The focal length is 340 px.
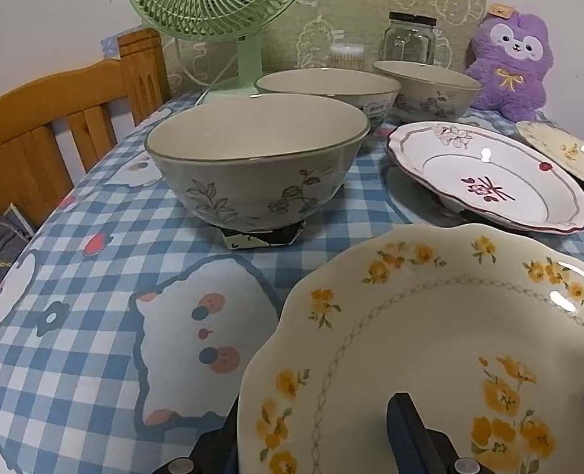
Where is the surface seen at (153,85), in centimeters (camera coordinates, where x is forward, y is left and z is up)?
(54.2, 24.7, 28.4)

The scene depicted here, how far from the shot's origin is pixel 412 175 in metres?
0.213

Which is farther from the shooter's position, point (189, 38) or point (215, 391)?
point (189, 38)

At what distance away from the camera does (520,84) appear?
1.351 feet

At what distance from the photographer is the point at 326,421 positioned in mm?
103

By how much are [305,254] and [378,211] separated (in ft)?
0.222

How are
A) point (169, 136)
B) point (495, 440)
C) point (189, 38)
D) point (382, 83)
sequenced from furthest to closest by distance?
point (189, 38), point (382, 83), point (169, 136), point (495, 440)

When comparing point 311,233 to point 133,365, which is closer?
point 133,365

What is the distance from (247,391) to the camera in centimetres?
9.3

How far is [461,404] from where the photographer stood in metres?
0.114

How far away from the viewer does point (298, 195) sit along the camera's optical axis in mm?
165

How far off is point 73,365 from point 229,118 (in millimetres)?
184

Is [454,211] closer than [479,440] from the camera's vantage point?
No

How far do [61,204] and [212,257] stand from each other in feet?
0.689

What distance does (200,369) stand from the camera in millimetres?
146

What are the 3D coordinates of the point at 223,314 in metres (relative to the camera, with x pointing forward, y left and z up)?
(0.171, 0.036, -0.039)

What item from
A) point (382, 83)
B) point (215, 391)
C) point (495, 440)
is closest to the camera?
point (495, 440)

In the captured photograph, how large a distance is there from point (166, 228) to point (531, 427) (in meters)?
0.246

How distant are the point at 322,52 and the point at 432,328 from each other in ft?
1.775

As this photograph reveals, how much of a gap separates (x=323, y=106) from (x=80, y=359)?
0.700ft

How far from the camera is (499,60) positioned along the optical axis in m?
0.417

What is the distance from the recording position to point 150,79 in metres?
0.534

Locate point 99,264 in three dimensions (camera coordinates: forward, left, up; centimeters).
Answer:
(21.0, 13.3, -1.2)
